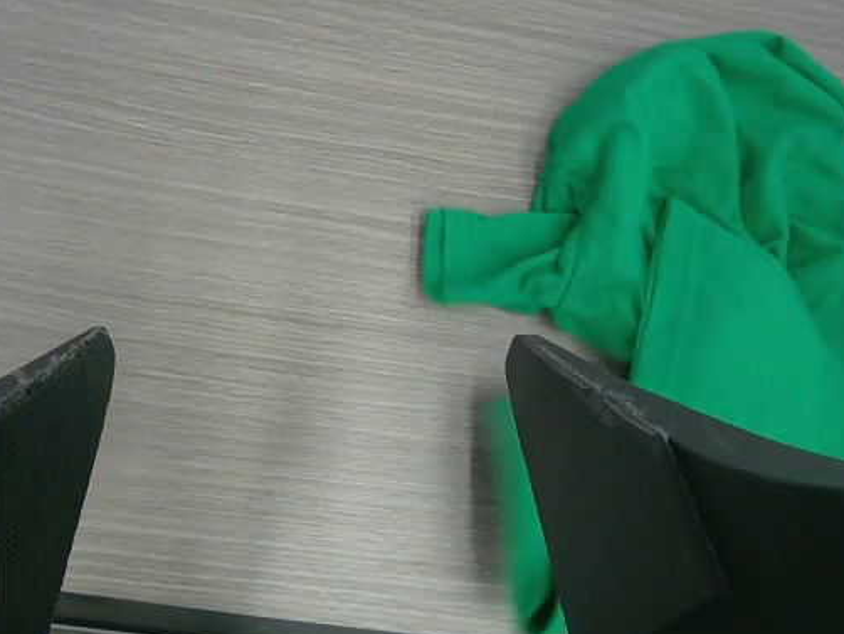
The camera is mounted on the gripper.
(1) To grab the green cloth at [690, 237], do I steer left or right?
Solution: right
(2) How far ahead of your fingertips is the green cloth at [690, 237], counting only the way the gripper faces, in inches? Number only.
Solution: 7.5
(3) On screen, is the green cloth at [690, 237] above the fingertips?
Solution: yes
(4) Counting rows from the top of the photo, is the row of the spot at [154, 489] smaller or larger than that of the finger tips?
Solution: larger
